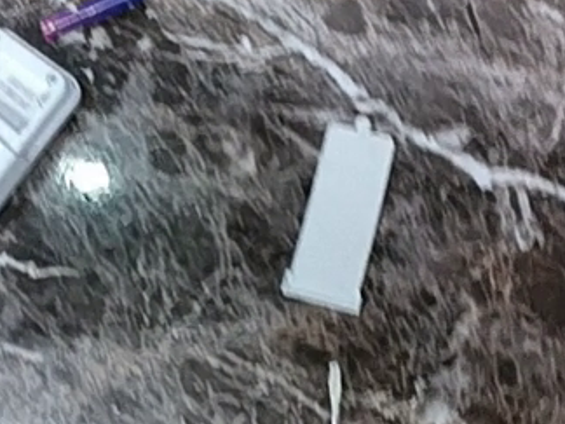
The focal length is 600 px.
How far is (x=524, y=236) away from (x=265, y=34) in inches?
4.69

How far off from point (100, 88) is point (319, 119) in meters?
0.09

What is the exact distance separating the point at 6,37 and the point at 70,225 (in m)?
0.08

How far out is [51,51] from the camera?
22.6cm

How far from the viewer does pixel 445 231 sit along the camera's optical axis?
202 mm

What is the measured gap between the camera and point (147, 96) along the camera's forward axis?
0.22 metres

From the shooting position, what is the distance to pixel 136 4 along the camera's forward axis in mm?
225

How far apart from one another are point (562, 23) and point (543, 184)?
6.6cm

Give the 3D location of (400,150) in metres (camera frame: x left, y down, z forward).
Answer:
(-0.042, -0.022, 0.208)

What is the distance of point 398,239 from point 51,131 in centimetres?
13.3

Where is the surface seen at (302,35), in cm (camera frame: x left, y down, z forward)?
(-0.8, -6.6, 21.8)

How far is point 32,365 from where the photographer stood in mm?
204

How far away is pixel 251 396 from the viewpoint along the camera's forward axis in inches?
7.76

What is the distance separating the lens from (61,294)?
208 mm

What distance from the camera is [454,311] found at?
7.77 inches

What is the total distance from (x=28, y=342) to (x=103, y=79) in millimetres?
106

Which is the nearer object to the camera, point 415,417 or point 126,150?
point 415,417

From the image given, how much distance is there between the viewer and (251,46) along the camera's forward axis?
0.718 feet

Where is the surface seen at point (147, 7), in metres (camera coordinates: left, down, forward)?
(0.052, -0.082, 0.225)

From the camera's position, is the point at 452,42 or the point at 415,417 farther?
the point at 452,42
